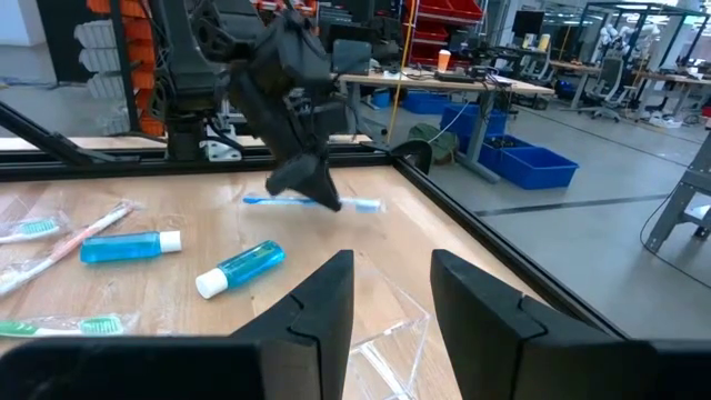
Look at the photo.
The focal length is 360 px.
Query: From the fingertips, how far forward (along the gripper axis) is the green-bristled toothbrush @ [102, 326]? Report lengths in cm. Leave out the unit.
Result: 14.3
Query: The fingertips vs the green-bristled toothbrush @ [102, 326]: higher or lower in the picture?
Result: higher
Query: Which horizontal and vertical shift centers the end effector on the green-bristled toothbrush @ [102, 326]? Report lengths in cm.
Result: 22.2 to the left, 14.5 down
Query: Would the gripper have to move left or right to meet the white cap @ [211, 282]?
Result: left
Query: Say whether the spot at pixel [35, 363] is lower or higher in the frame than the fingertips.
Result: lower
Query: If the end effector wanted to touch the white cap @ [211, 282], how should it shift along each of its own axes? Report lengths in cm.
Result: 14.7 to the left, 13.4 down, 19.0 forward
